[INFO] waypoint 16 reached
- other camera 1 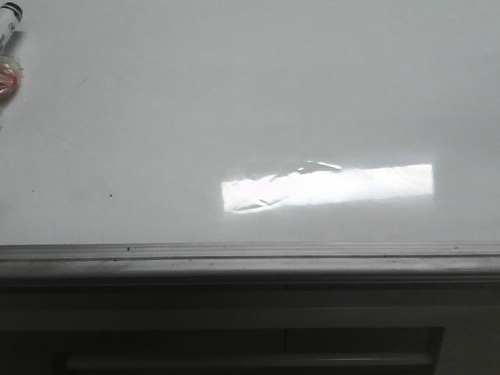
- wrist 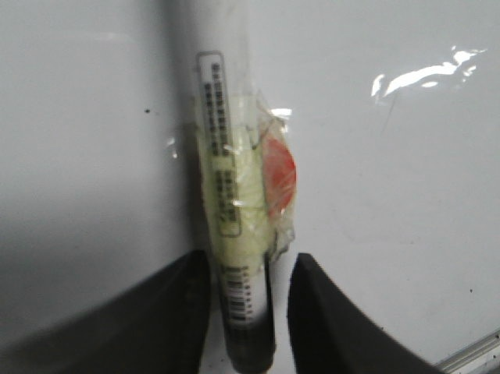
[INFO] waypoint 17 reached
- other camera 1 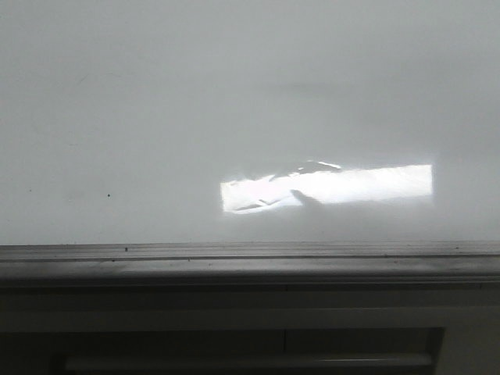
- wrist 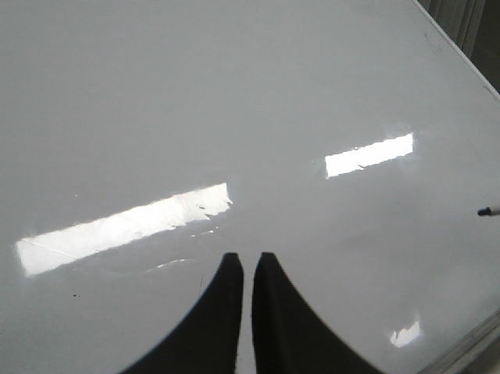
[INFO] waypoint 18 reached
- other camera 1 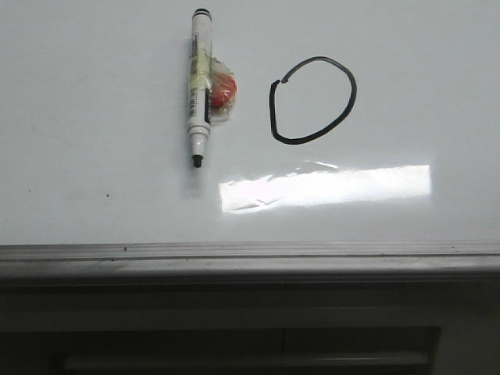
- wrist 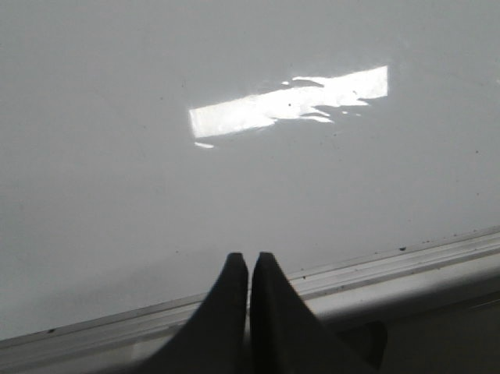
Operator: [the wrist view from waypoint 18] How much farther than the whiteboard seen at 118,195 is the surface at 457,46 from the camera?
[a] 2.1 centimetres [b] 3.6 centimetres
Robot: b
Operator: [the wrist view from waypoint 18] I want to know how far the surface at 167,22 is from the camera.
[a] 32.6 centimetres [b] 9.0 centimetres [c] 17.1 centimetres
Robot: c
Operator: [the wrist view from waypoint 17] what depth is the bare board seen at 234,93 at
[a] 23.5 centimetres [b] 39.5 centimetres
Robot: b
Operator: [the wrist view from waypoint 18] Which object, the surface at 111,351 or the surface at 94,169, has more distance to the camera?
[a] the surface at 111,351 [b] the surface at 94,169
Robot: b
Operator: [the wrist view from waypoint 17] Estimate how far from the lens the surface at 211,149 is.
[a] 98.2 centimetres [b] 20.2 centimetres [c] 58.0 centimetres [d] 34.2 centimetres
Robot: d
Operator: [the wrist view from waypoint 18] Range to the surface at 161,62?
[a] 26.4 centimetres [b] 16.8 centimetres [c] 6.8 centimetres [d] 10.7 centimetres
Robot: b
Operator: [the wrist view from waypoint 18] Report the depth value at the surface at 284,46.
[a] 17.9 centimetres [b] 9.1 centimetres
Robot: a
